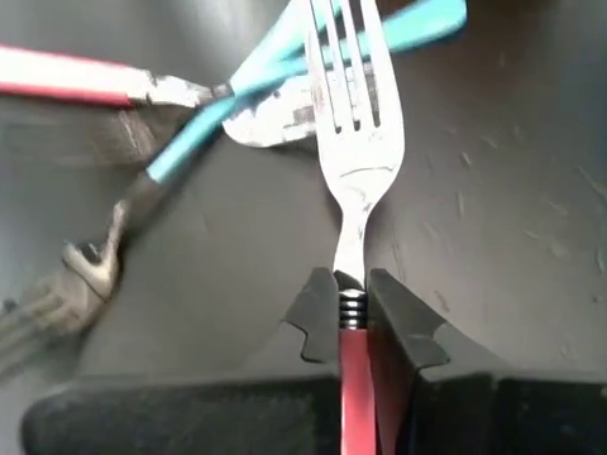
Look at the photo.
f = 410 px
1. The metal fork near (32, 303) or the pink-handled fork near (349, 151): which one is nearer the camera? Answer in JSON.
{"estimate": "pink-handled fork"}
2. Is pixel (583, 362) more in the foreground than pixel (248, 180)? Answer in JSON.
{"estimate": true}
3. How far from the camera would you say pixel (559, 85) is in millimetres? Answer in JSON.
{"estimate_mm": 149}
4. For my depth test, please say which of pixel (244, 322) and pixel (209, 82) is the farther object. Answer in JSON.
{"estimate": "pixel (209, 82)"}
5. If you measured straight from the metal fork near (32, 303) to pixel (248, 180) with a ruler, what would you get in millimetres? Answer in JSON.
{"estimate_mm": 91}
